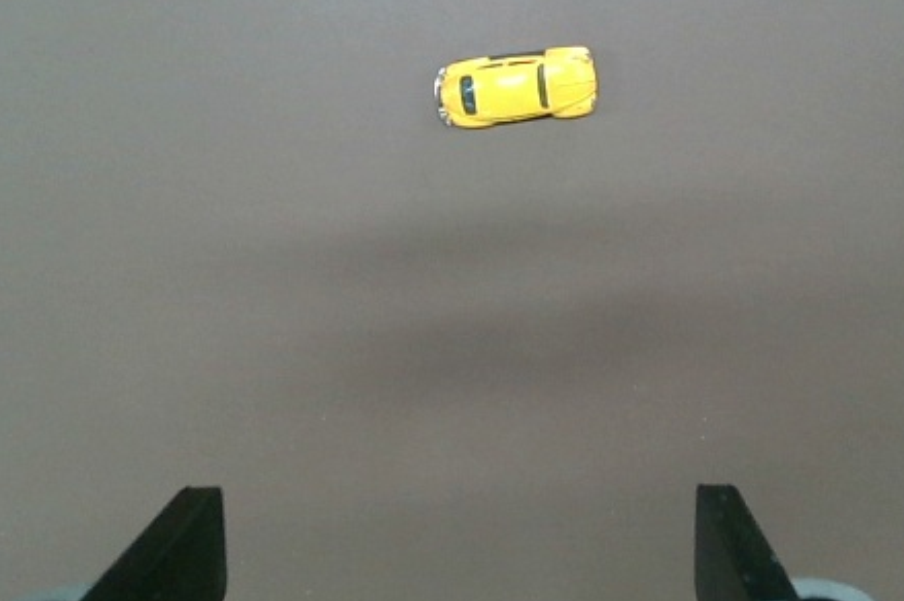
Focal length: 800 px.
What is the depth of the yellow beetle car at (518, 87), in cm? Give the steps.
Real span: about 11.0 cm
Opposite edges: (435, 96), (596, 79)
Apparent span = sqrt((596 - 435)^2 + (96 - 79)^2) = 162 px
Distance = focal length * real span / apparent span = 800 * 11.0 / 162 = 54.3 cm
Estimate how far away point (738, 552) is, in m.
0.12
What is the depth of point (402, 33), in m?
0.55
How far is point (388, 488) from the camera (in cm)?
61.6
